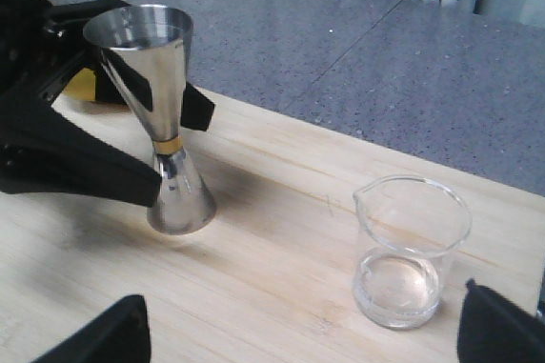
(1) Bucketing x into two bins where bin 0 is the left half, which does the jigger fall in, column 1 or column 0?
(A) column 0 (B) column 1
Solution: A
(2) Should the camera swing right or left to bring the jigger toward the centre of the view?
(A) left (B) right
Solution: A
